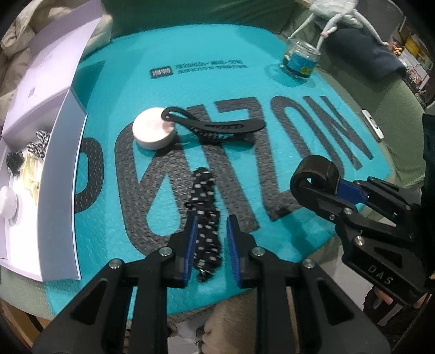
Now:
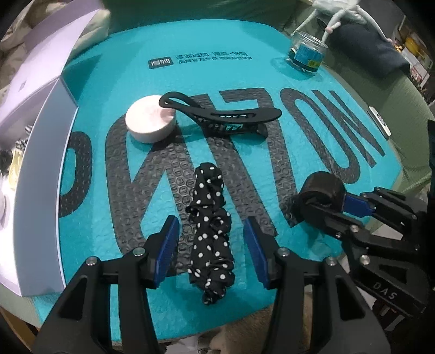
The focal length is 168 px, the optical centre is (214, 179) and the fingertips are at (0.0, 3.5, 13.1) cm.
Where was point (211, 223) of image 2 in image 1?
[205, 216]
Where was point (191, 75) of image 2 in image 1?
[189, 86]
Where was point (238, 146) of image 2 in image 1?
[228, 152]
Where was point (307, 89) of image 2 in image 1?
[298, 96]
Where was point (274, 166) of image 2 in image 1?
[260, 169]
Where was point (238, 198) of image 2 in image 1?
[227, 197]
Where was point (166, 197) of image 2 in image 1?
[168, 195]
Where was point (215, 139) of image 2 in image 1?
[209, 146]
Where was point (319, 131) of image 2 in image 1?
[306, 137]
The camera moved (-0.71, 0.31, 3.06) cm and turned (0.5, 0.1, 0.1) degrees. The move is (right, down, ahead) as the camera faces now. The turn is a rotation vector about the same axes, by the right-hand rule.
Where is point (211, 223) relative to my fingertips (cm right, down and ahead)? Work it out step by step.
In image 1: (205, 216)
Lens distortion: small
With the camera's turn undone = (205, 216) rotated by (-0.5, -0.1, -0.1) degrees = (205, 218)
Shift in x = 205 - 211 = -6 px, too small to triangulate
Estimated depth: about 11.8 cm
Right of the camera: about -0.1 cm
Down from the camera: about 3.2 cm
From the fingertips = (right, down, depth) - fingertips = (-0.1, 3.2, 11.8) - (0.0, 3.5, 13.1) = (-0.1, -0.3, -1.3) cm
Between the fingers? yes
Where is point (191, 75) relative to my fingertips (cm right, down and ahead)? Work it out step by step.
In image 1: (189, 86)
Lens distortion: too large to triangulate
Estimated depth: about 21.2 cm
Right of the camera: about -3.3 cm
Down from the camera: about -15.3 cm
From the fingertips = (right, down, depth) - fingertips = (-3.3, -15.3, 21.2) - (0.0, 3.5, 13.1) = (-3.3, -18.8, 8.1) cm
Between the fingers? no
